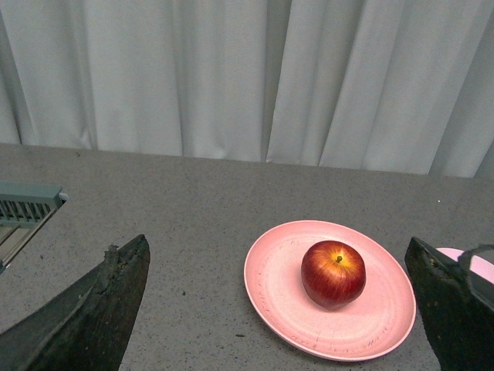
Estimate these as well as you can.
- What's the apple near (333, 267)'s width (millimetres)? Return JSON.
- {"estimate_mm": 77}
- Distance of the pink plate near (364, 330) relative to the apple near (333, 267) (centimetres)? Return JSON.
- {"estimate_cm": 9.0}
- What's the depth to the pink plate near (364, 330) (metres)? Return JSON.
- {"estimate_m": 0.376}
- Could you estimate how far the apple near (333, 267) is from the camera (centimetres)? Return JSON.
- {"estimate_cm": 36.9}
